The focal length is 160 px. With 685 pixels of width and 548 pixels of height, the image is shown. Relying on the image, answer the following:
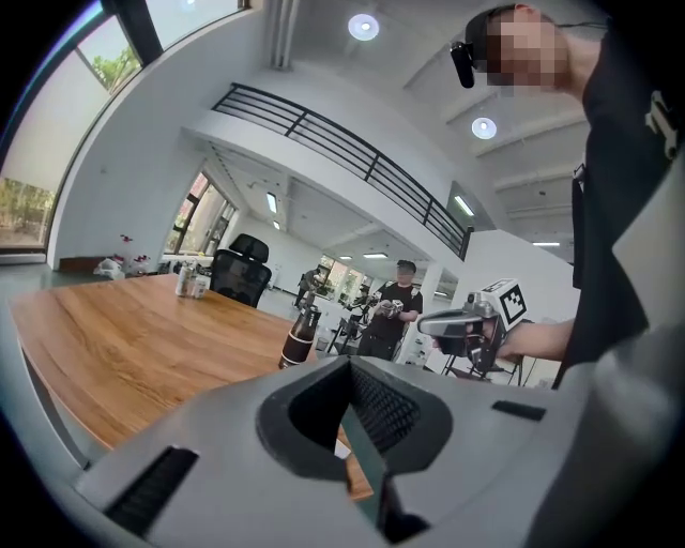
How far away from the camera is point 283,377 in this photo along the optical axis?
73 millimetres

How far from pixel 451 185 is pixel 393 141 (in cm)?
192.6

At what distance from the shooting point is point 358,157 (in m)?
2.473

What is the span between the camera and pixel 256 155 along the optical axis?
1.878 meters

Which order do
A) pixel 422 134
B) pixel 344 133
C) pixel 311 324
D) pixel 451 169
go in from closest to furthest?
1. pixel 311 324
2. pixel 344 133
3. pixel 422 134
4. pixel 451 169

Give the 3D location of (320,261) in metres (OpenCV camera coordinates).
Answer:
(-0.931, -0.519, 5.915)

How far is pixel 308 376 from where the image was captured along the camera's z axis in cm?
7.7

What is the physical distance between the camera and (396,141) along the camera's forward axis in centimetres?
275.6

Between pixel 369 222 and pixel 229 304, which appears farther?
pixel 369 222

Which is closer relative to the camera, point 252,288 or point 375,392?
point 375,392

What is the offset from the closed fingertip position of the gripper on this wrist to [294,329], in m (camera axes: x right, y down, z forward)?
(-0.181, 0.129, 0.411)

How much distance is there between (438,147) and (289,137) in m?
3.244

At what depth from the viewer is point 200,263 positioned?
150.46 inches

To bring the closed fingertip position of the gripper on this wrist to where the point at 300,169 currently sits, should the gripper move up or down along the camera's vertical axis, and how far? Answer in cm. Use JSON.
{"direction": "up", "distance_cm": 158.4}

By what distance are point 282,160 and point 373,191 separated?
1476 millimetres

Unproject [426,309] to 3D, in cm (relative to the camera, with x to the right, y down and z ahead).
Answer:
(166.6, 70.7, 309.4)

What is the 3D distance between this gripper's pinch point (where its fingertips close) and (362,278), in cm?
545.2

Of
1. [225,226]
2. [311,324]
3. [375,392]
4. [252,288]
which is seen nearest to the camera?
[375,392]

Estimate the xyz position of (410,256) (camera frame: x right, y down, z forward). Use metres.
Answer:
(1.749, -0.524, 4.173)

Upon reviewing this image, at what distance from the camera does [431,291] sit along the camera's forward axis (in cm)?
312.8

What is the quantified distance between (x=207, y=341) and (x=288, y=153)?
8.330 feet

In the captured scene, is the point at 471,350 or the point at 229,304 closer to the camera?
the point at 471,350

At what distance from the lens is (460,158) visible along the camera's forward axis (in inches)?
115.14

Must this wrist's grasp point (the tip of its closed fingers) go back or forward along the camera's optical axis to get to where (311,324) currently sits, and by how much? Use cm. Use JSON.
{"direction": "forward", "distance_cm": 41.1}

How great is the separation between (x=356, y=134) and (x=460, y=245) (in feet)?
11.600

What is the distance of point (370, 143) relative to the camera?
2574 mm

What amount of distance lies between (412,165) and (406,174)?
471 millimetres
